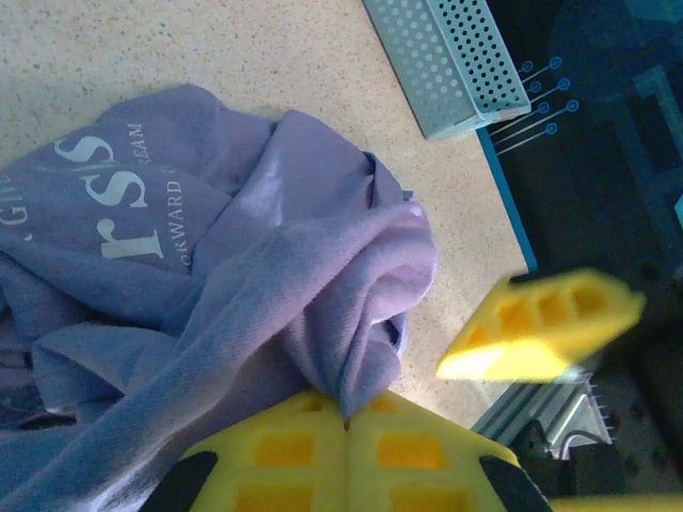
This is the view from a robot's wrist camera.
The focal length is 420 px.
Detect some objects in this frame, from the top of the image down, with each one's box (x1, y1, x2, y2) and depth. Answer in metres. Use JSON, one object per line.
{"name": "perforated metal box", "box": [364, 0, 530, 139], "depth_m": 0.498}
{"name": "black desk mat", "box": [479, 0, 683, 297], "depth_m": 0.636}

